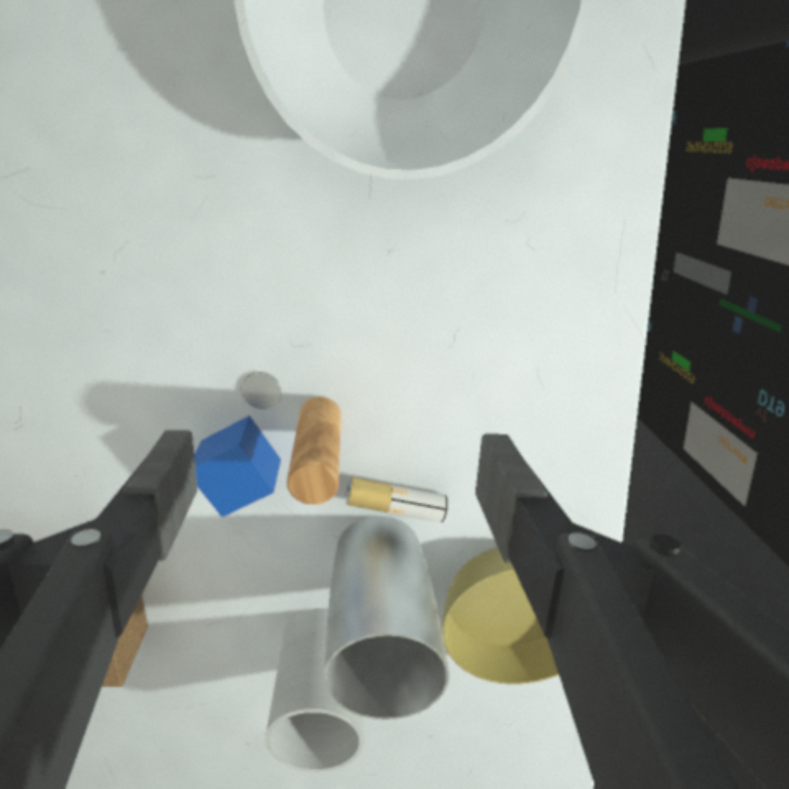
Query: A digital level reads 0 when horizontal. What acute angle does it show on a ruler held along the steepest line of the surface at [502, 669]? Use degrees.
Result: 80
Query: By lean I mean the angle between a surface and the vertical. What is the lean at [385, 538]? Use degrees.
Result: 4
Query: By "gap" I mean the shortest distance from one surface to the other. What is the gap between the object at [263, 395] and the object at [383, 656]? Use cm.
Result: 7.9
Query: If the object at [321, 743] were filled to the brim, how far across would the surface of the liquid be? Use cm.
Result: 4.4
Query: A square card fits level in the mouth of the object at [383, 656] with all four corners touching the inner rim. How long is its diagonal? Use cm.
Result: 5.0
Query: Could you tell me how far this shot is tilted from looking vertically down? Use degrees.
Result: 25
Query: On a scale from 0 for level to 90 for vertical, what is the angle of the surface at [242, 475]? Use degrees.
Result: 0
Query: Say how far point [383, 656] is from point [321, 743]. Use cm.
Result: 7.1
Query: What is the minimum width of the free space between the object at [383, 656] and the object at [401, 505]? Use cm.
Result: 0.8
